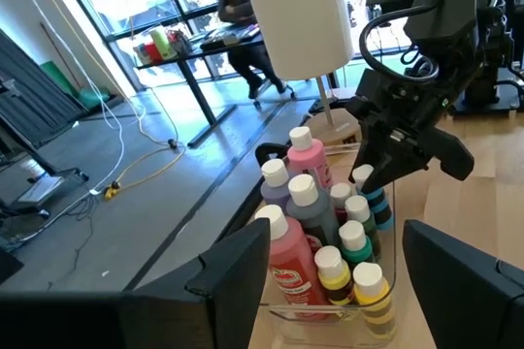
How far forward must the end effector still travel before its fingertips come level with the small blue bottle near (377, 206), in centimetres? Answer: Estimated 27.7 centimetres.
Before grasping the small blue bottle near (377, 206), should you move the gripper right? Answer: Yes.
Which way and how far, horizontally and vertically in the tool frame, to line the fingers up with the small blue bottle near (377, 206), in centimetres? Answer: Move the gripper 8.2 centimetres to the right and 11.9 centimetres down.
